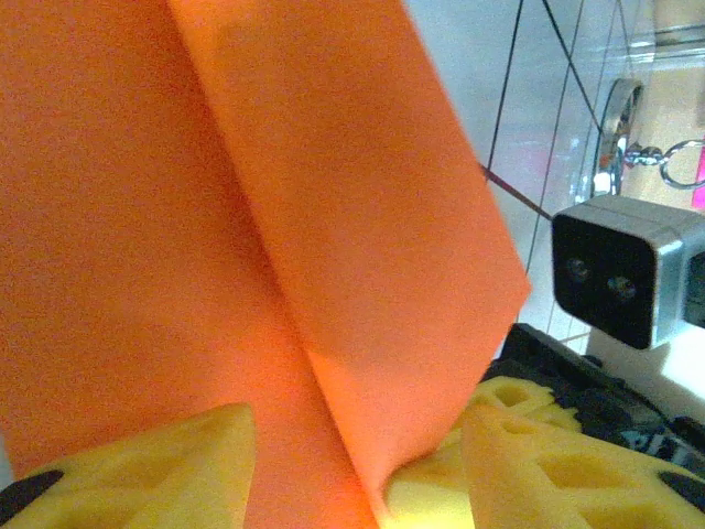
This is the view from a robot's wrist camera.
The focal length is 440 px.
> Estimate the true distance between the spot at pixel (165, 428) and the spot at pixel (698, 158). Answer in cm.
That's roughly 55 centimeters.
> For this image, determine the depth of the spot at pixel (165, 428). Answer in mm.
Close to 79 millimeters.
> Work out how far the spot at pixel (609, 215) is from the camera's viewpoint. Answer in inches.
About 6 inches.
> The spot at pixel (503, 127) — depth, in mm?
That's 214 millimeters.
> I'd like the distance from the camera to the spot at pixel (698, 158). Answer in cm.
Looks like 44 centimeters.
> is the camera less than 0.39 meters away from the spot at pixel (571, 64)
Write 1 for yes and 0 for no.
1
